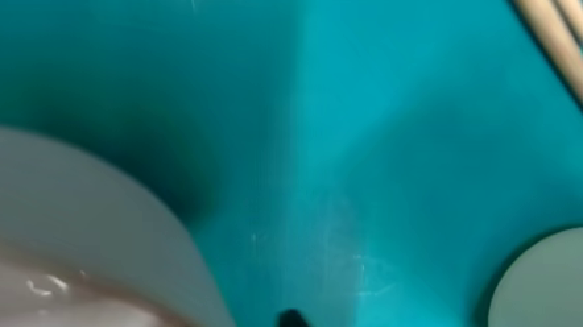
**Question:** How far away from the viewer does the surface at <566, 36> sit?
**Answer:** Estimated at 12.4 centimetres.

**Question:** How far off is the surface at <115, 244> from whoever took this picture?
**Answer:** It's about 11.1 centimetres away.

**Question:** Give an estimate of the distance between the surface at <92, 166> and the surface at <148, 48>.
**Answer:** Around 3.4 centimetres.

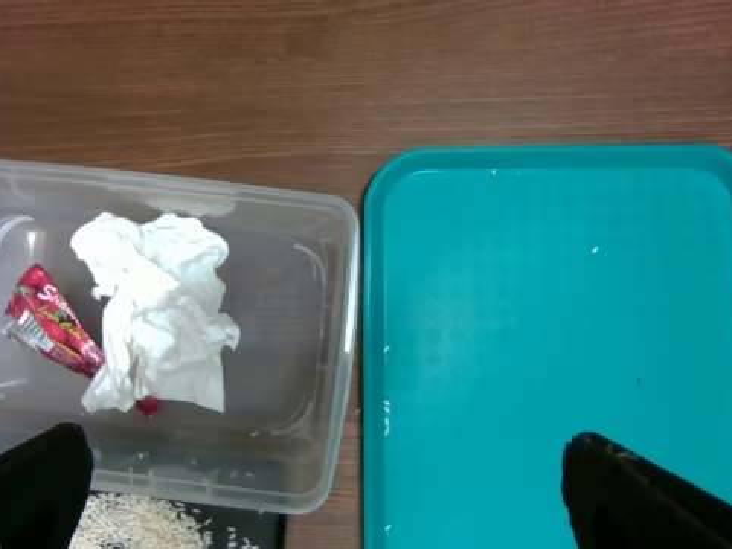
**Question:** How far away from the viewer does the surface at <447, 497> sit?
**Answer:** Estimated at 37.5 centimetres.

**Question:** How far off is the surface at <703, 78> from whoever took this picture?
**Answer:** It's about 41.9 centimetres away.

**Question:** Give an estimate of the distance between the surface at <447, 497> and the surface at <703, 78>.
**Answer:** Around 39.1 centimetres.

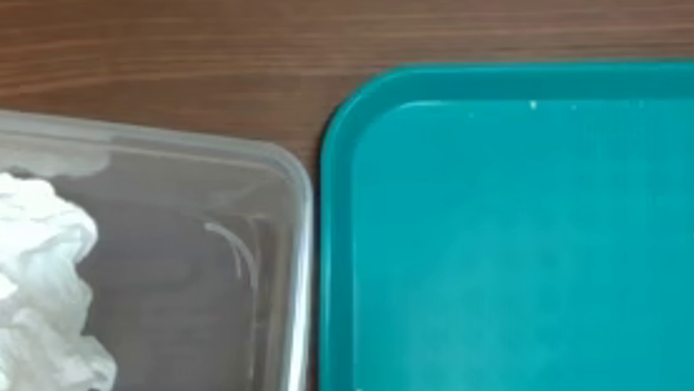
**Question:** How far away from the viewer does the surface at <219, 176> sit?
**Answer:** Estimated at 32.2 centimetres.

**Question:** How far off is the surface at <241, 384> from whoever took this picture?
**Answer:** It's about 37.5 centimetres away.

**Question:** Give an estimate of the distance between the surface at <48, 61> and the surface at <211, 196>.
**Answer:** Around 12.3 centimetres.

